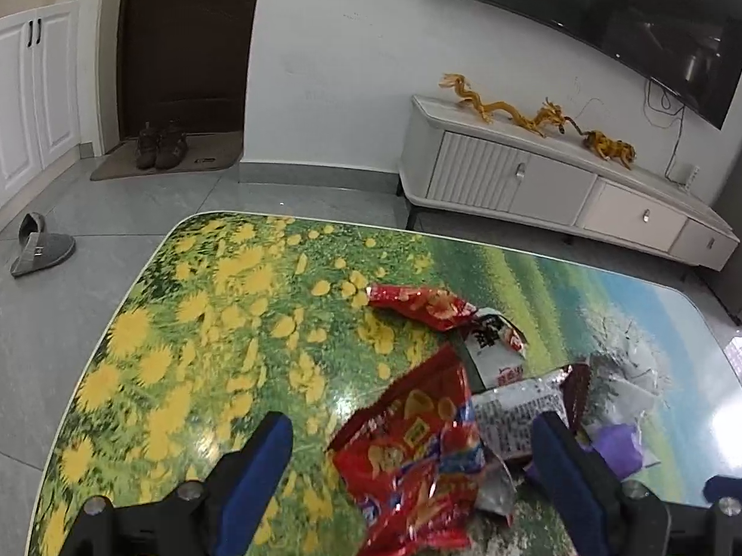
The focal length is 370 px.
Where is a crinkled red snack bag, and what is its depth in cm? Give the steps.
Location: (442, 310)
Edge pixels: (374, 284), (469, 320)
Span in pixels = √((469 − 374)² + (320 − 284)²) = 102 px
Actual span ≈ 6.2 cm
Distance from the camera = focal length × actual span ÷ span in pixels = 370 × 6.2 ÷ 102 = 22.5 cm
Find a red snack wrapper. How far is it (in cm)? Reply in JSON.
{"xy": [409, 456], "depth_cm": 13.3}
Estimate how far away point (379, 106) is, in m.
1.132
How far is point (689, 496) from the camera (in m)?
0.180
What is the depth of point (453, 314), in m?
0.221
